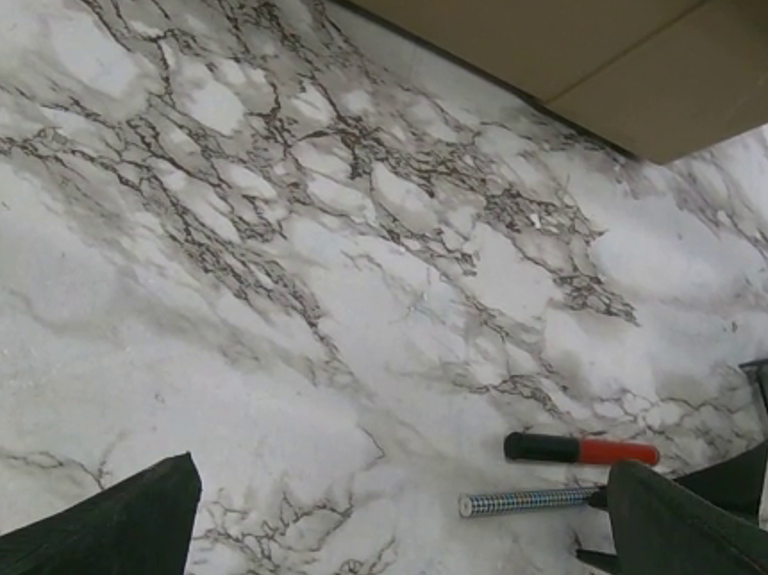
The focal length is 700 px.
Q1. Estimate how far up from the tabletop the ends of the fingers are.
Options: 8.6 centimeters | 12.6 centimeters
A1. 12.6 centimeters

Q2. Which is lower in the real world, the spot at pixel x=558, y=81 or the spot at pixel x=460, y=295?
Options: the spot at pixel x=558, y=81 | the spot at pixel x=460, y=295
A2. the spot at pixel x=460, y=295

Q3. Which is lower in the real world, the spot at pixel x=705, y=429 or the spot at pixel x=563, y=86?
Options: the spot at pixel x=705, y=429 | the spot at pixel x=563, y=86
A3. the spot at pixel x=705, y=429

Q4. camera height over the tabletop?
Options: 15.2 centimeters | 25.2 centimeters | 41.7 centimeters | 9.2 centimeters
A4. 25.2 centimeters

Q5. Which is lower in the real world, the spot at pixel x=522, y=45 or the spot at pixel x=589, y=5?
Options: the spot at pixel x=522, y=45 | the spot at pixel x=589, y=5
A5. the spot at pixel x=522, y=45

